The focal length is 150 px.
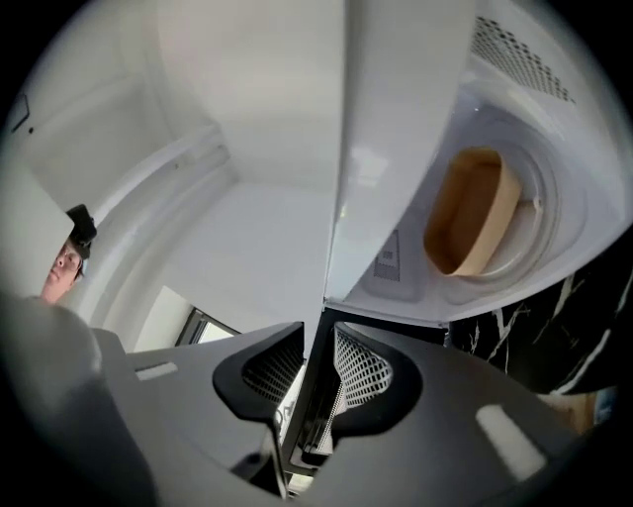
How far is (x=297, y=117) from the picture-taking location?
0.729 m

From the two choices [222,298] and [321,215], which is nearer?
[222,298]

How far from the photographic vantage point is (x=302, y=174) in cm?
105.4

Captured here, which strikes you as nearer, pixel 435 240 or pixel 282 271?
pixel 435 240

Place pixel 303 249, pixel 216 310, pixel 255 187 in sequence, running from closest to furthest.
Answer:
1. pixel 216 310
2. pixel 303 249
3. pixel 255 187

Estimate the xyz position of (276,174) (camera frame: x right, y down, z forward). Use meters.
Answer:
(-0.328, -0.600, 1.105)

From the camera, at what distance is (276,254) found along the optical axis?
717 mm

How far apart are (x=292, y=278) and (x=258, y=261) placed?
18.9cm

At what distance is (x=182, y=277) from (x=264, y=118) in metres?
1.066

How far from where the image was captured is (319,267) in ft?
2.251

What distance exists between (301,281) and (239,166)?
1.139m

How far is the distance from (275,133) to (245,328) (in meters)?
1.133

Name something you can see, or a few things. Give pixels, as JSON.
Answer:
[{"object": "food container", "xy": [474, 213]}, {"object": "turntable", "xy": [541, 203]}, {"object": "microwave door", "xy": [308, 415]}]

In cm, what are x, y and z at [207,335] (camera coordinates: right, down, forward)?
(-64.4, 49.9, 69.0)

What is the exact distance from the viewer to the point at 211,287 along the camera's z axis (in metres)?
0.587

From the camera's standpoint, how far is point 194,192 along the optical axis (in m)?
0.803

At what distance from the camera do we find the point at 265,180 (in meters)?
1.138

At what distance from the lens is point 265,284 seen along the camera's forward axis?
2.037 feet
